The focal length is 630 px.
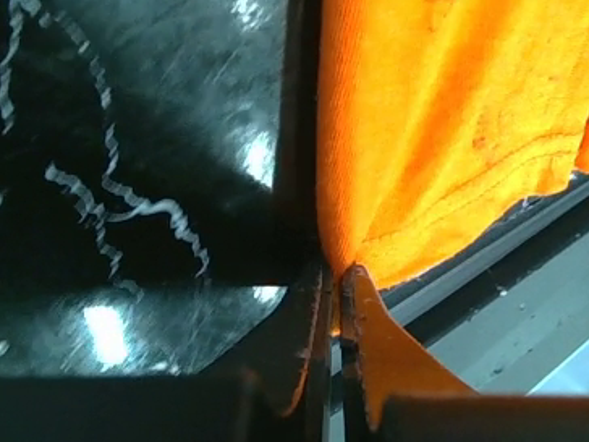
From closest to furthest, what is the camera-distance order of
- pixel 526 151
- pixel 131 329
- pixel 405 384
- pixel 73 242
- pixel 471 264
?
pixel 405 384 → pixel 73 242 → pixel 131 329 → pixel 526 151 → pixel 471 264

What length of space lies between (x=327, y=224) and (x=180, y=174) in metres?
0.037

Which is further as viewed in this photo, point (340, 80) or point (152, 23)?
point (340, 80)

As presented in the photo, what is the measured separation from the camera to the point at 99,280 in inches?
4.45

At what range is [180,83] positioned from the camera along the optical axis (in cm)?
9.9

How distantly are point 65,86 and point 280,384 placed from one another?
50 mm

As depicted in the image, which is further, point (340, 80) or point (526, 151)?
point (526, 151)

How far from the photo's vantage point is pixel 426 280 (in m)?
0.208

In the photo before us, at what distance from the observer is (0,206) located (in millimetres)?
93

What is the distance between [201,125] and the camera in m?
0.107

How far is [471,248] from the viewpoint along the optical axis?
216 mm

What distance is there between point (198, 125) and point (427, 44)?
0.165 feet

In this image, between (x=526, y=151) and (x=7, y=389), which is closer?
(x=7, y=389)

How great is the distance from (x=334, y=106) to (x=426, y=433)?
0.294ft

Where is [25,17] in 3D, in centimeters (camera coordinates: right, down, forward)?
(-3.3, -2.6, 8.0)

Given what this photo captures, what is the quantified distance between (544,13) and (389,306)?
0.100 metres

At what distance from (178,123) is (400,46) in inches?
1.79

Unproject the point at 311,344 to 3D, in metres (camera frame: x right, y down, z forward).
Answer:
(0.003, 0.018, 0.093)

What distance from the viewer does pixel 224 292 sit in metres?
0.136

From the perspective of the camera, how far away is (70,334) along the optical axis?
11.6 centimetres

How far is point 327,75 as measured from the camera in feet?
0.373

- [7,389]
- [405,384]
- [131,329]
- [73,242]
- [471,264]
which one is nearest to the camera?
[7,389]

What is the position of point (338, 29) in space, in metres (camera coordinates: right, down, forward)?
(0.008, -0.033, 0.107)
